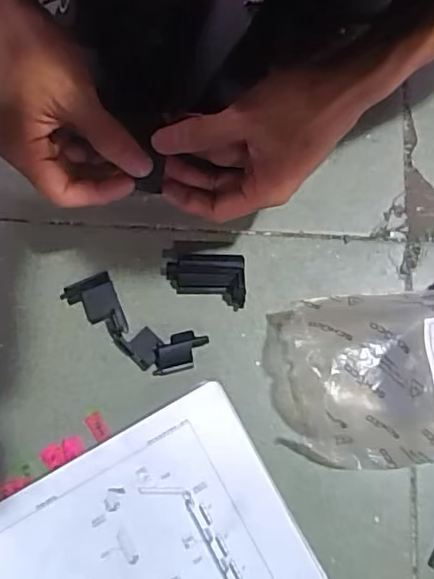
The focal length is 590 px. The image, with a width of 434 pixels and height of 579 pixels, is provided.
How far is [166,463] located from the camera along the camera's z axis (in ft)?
1.359

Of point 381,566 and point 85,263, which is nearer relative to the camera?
point 381,566

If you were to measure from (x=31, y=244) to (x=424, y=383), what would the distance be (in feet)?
1.024

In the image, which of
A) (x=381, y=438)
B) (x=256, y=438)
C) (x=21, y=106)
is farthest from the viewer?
(x=256, y=438)

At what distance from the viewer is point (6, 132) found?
0.353 m

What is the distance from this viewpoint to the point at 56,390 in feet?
1.460

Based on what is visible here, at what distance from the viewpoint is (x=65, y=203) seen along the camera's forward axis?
0.365 metres

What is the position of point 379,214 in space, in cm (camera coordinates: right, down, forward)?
(13.0, -6.0, 46.5)

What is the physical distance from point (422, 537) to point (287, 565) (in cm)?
9.7

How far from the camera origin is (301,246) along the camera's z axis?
1.520 feet

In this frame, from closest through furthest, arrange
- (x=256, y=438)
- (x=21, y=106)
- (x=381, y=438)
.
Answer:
(x=21, y=106) → (x=381, y=438) → (x=256, y=438)

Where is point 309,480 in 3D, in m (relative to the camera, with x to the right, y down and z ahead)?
(0.067, 0.135, 0.430)

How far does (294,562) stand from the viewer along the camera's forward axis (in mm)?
401

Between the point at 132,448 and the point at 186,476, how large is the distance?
42 mm

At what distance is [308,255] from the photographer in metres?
0.463

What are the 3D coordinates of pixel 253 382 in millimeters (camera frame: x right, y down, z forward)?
(27, 69, 443)

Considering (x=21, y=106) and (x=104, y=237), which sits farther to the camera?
(x=104, y=237)

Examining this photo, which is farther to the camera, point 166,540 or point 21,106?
point 166,540

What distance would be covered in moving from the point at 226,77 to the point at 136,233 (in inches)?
5.49

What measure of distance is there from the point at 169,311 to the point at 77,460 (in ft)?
0.407

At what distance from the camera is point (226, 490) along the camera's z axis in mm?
410

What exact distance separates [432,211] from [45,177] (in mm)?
297

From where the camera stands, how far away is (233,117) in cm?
34.1
